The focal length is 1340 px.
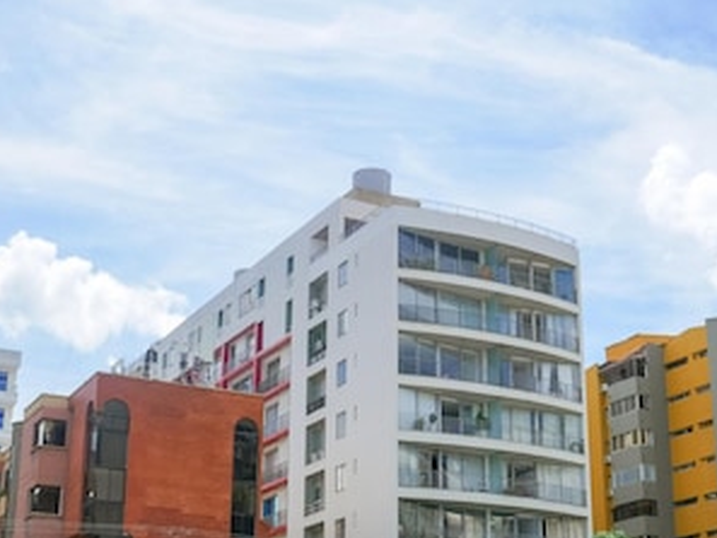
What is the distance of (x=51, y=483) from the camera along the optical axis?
55364 mm

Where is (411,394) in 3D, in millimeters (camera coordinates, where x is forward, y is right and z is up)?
(61759, 2455, -5801)

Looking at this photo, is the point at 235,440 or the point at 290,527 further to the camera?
the point at 290,527

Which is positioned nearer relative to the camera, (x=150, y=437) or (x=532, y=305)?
(x=150, y=437)

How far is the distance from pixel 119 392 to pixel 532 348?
20.7 meters

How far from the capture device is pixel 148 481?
5355 cm

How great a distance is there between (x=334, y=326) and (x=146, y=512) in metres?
17.4

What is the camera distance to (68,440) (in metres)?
56.1

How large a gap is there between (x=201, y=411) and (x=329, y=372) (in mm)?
11949

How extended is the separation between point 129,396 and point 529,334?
21084 mm

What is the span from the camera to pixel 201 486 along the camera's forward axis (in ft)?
180

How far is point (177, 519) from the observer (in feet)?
176

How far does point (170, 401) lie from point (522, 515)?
58.7ft

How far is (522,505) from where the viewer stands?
202ft

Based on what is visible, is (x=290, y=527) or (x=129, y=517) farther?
(x=290, y=527)

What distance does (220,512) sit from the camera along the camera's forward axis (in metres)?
55.0

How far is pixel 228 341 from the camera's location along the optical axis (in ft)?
262

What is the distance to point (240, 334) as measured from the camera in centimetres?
7837

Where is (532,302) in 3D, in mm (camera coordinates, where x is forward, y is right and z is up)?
(65521, 8543, -1665)

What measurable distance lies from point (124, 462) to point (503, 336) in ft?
64.6

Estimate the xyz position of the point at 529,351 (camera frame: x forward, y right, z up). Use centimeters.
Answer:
(6479, 833, -400)
